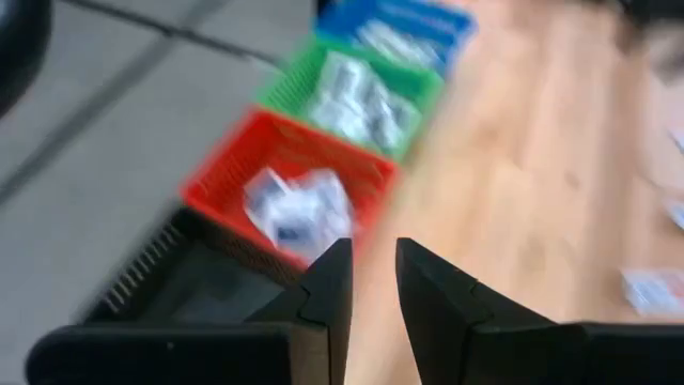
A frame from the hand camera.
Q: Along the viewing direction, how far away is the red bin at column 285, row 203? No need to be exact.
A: 32 centimeters
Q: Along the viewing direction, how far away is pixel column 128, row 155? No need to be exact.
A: 152 centimeters
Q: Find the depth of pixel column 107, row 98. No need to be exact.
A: 172 centimeters
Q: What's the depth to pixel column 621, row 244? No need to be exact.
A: 30 centimeters
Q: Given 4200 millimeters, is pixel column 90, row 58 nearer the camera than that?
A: yes
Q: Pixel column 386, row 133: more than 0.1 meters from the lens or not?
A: yes
